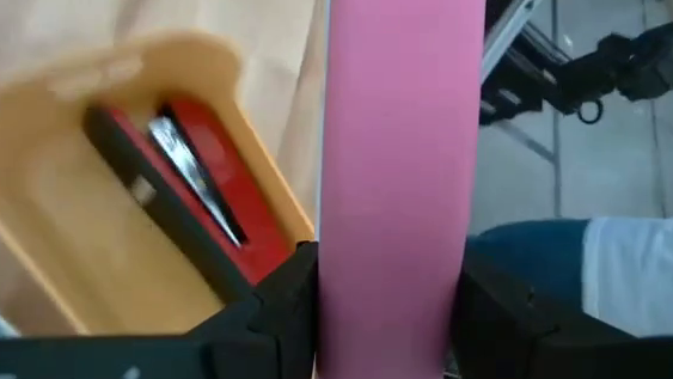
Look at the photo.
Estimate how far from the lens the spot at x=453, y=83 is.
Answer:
3.1 in.
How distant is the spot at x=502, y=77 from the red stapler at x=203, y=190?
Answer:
18.4 in.
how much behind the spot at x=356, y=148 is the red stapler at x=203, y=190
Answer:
6.6 in.
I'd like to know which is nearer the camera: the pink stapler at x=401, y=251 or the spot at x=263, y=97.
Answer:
The pink stapler at x=401, y=251.
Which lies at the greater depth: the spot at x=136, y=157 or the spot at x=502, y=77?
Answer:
The spot at x=502, y=77.
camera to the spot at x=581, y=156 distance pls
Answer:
95.1 in.
